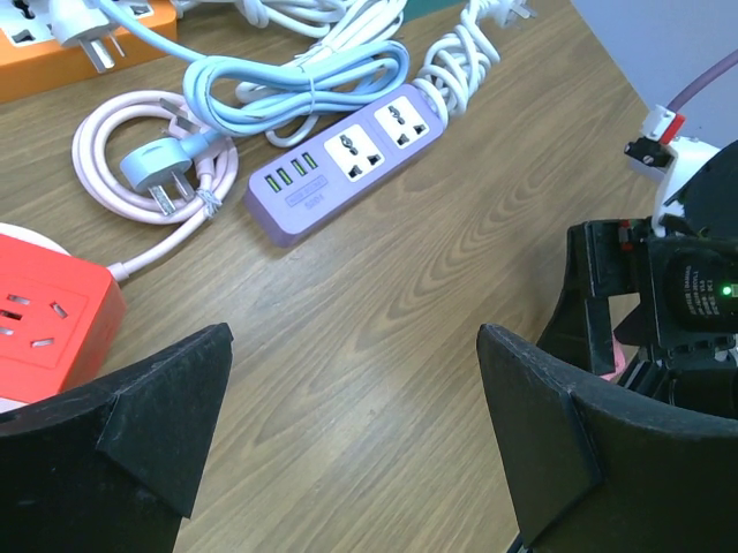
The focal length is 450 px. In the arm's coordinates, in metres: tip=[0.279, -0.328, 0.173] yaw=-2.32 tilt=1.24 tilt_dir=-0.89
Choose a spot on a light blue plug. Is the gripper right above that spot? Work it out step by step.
Light blue plug: pixel (155, 184)
Going straight down, the gripper lands at: (268, 382)
Gap right in the picture ≈ -0.080 m
Gap up in the picture ≈ 0.106 m
Picture right, in the arm's axes = (cos(yaw), sin(yaw)) = (cos(-2.32), sin(-2.32)) = (-0.681, -0.732)
Picture up, in the arm's axes = (-sin(yaw), cos(yaw)) = (0.732, -0.681)
Move = gap right × picture right + gap up × picture up = -0.080 × (-0.681, -0.732) + 0.106 × (0.732, -0.681) = (0.132, -0.014) m
New position = tip + move = (0.279, -0.328) + (0.132, -0.014) = (0.411, -0.342) m
Distance to move = √(0.132² + (-0.014)²) = 0.133 m
Lined up (within 0.02 m)? 0.133 ≥ 0.02, so no
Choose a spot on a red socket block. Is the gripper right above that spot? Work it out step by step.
Red socket block: pixel (46, 328)
Going straight down, the gripper lands at: (268, 382)
Gap right in the picture ≈ -0.103 m
Gap up in the picture ≈ 0.008 m
Picture right, in the arm's axes = (cos(yaw), sin(yaw)) = (cos(-2.32), sin(-2.32)) = (-0.681, -0.732)
Picture up, in the arm's axes = (-sin(yaw), cos(yaw)) = (0.732, -0.681)
Move = gap right × picture right + gap up × picture up = -0.103 × (-0.681, -0.732) + 0.008 × (0.732, -0.681) = (0.076, 0.070) m
New position = tip + move = (0.279, -0.328) + (0.076, 0.070) = (0.355, -0.258) m
Distance to move = √(0.076² + 0.070²) = 0.103 m
Lined up (within 0.02 m)? 0.103 ≥ 0.02, so no
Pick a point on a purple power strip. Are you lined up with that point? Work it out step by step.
Purple power strip: pixel (346, 161)
Going straight down, the gripper lands at: (268, 382)
Gap right in the picture ≈ 0.037 m
Gap up in the picture ≈ 0.148 m
Picture right, in the arm's axes = (cos(yaw), sin(yaw)) = (cos(-2.32), sin(-2.32)) = (-0.681, -0.732)
Picture up, in the arm's axes = (-sin(yaw), cos(yaw)) = (0.732, -0.681)
Move = gap right × picture right + gap up × picture up = 0.037 × (-0.681, -0.732) + 0.148 × (0.732, -0.681) = (0.083, -0.128) m
New position = tip + move = (0.279, -0.328) + (0.083, -0.128) = (0.362, -0.456) m
Distance to move = √(0.083² + (-0.128)²) = 0.153 m
Lined up (within 0.02 m)? 0.153 ≥ 0.02, so no
